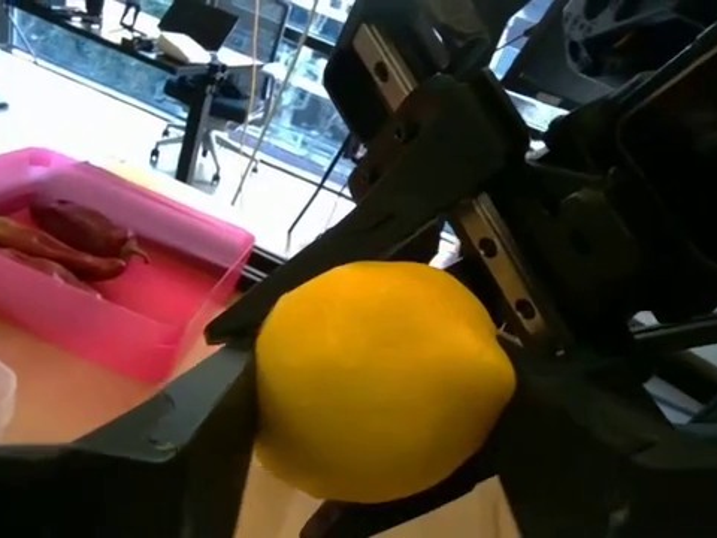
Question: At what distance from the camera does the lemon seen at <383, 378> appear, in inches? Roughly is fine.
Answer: 3

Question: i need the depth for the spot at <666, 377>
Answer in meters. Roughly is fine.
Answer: 0.65

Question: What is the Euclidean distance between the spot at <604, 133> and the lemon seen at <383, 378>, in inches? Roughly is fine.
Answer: 3

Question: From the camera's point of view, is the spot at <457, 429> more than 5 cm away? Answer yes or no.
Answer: Yes.

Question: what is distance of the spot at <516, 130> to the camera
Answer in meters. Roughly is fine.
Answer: 0.12

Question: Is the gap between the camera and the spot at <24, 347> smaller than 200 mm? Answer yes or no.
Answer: No.

